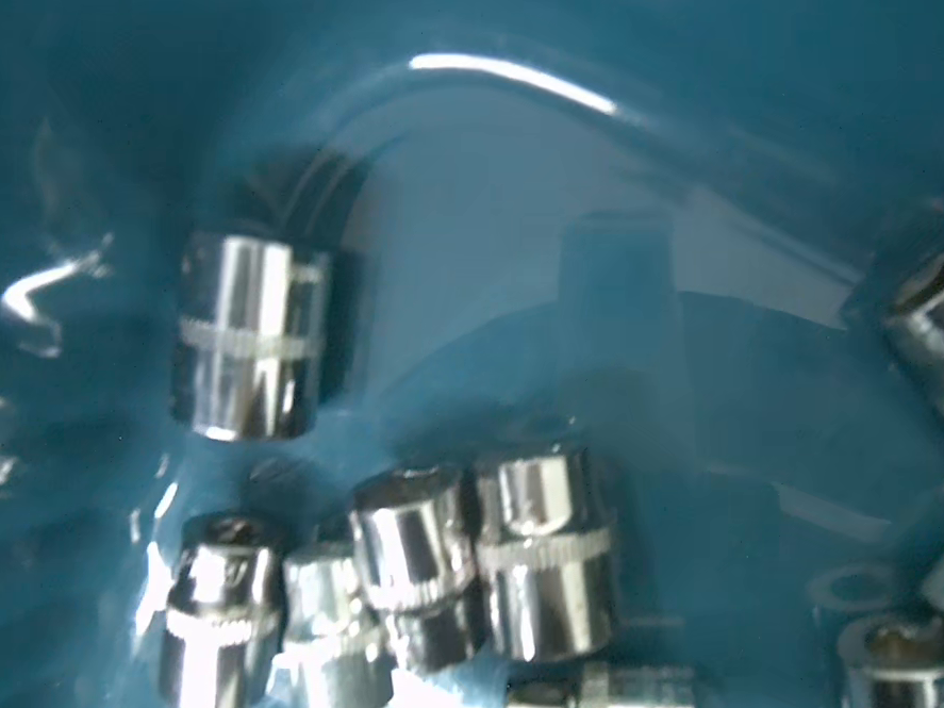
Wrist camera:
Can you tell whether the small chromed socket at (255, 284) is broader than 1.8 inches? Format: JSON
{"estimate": false}
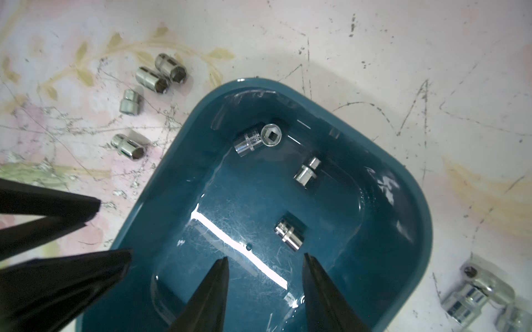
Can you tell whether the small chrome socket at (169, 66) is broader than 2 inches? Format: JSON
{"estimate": false}
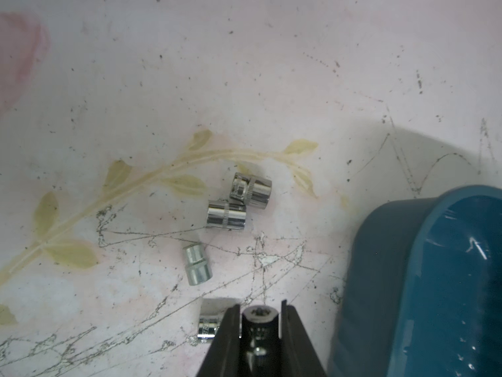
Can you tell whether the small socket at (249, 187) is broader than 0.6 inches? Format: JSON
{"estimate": true}
